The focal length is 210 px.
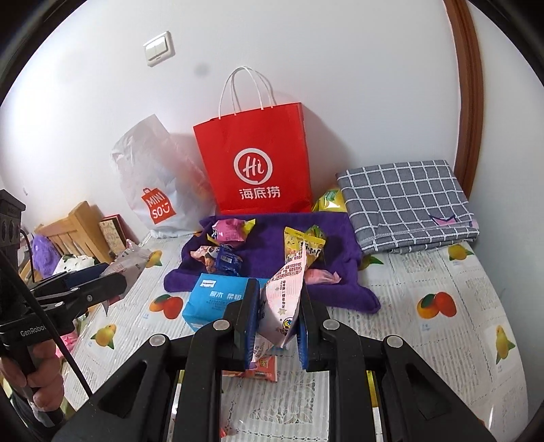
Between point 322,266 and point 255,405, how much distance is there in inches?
10.12

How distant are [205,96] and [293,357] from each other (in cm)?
57.8

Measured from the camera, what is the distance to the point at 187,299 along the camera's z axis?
0.363 metres

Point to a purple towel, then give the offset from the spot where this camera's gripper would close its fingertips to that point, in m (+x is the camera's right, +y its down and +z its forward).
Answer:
(272, 248), offset (-0.011, -0.001, 0.312)

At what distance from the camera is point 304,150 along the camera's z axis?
0.397 metres

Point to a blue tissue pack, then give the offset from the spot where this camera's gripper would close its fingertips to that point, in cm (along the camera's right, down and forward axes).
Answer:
(210, 299), offset (-9.6, 6.2, 15.3)

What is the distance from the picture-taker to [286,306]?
9.0 cm

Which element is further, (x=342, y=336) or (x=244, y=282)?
(x=244, y=282)

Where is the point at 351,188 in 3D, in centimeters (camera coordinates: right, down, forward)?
(17.4, -10.0, 45.9)

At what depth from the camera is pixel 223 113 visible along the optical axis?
0.453 metres

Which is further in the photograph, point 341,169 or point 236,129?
point 341,169

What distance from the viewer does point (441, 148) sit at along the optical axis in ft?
1.360

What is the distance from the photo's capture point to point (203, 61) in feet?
1.198

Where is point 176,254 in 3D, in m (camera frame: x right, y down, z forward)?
(-0.249, 0.058, 0.478)

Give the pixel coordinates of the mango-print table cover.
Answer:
[442, 340]

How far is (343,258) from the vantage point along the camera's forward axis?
0.361 m

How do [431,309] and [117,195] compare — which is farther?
[117,195]

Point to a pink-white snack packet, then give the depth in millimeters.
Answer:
(285, 292), 95 millimeters

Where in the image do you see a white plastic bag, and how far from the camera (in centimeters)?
(152, 190), 44.5 centimeters

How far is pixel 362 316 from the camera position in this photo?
11.05 inches

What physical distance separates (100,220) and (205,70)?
0.824 metres

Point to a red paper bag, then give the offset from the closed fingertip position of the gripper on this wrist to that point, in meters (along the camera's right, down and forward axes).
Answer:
(255, 163), offset (-0.046, -0.178, 0.292)

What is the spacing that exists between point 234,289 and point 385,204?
1.185ft
